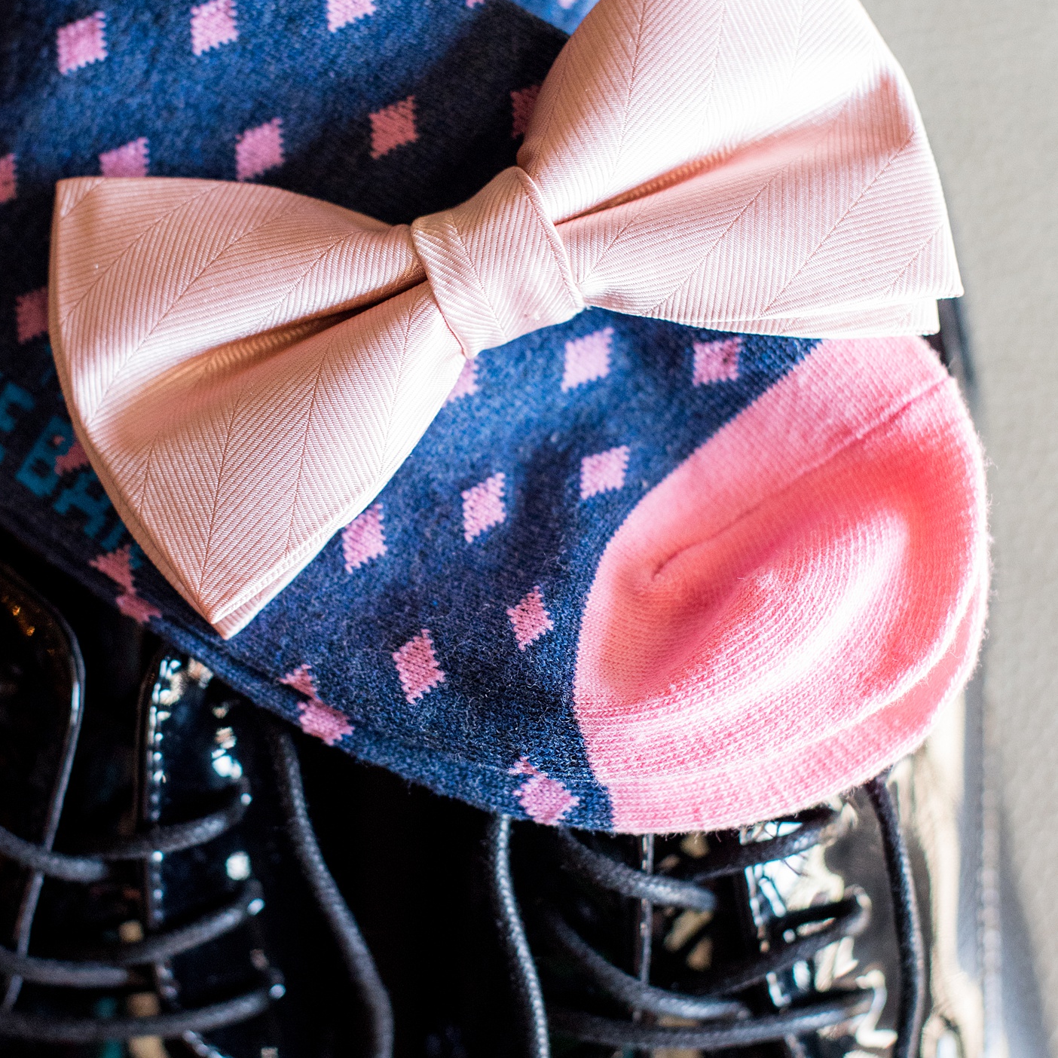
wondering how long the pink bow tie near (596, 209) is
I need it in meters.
Somewhere around 0.110 m.

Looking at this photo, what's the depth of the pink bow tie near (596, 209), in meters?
Looks like 0.245 m.

